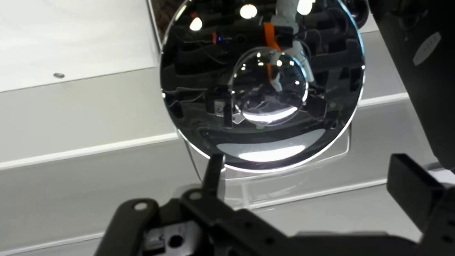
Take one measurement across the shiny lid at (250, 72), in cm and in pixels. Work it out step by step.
Real size: about 12.1 cm
Edges: (160, 72), (363, 72)
Apparent size = 363 - 160 = 203 px
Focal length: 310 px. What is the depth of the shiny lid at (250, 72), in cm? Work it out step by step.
Distance = focal length * real size / apparent size = 310 * 12.1 / 203 = 18.5 cm
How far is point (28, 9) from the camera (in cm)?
29.0
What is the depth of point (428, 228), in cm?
9.0
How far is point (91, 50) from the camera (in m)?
0.353
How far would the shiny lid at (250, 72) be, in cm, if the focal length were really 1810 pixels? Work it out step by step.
Distance = focal length * real size / apparent size = 1810 * 12.1 / 203 = 107.9 cm
